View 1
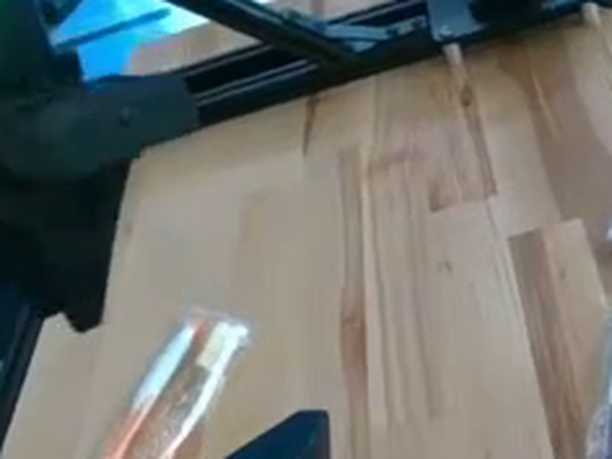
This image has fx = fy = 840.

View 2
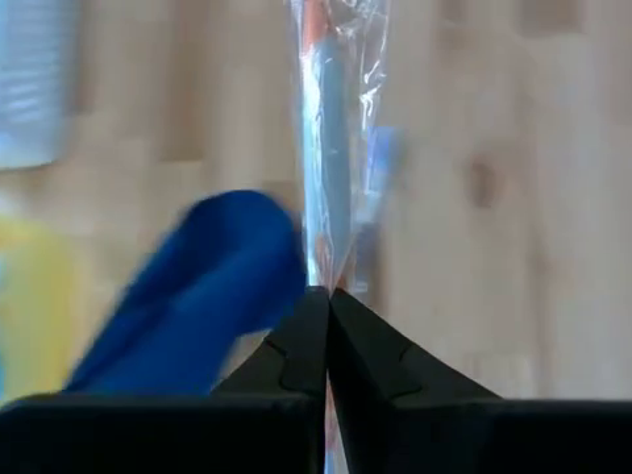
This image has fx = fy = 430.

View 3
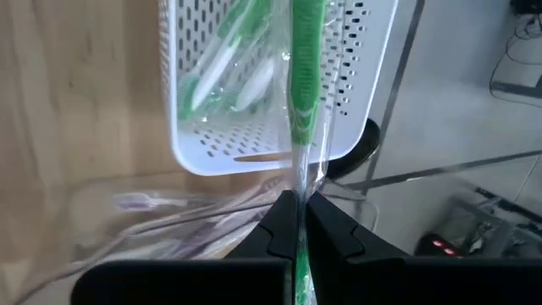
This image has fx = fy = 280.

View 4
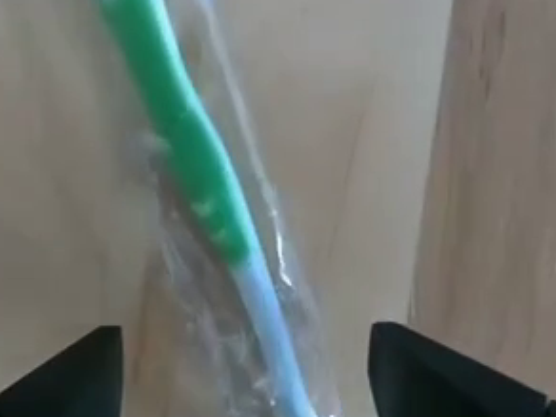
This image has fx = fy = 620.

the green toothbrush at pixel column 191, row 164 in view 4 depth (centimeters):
11
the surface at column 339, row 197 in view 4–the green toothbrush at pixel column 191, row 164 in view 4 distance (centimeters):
3
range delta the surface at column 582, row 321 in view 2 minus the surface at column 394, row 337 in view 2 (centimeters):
19
